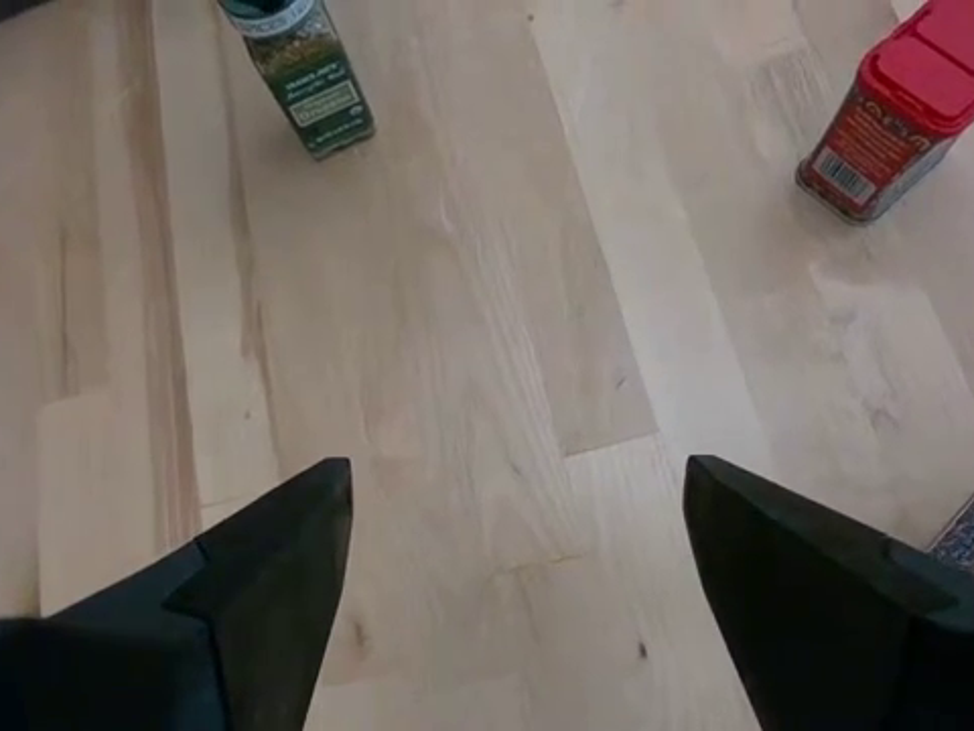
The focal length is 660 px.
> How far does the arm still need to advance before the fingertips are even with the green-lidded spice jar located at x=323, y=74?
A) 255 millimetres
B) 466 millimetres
A) 255 millimetres
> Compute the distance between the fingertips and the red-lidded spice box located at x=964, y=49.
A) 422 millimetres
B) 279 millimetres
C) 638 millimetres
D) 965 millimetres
B) 279 millimetres
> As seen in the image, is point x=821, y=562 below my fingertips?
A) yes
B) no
A) yes
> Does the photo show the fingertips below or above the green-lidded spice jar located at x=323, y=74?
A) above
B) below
B) below
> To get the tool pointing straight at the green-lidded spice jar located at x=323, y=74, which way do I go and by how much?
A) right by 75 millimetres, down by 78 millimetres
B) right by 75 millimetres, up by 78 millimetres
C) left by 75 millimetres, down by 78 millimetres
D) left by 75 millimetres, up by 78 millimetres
D) left by 75 millimetres, up by 78 millimetres
